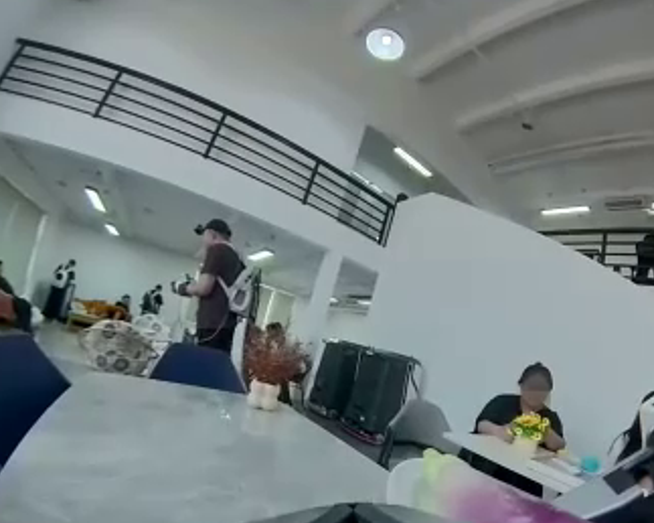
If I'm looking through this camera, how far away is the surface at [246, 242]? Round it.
Around 561 centimeters.
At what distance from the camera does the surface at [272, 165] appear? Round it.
Around 457 centimeters.
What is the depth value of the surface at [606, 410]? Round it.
Around 173 centimeters.
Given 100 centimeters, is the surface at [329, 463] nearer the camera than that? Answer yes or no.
Yes.
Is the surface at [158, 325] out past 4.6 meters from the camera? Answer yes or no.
No.
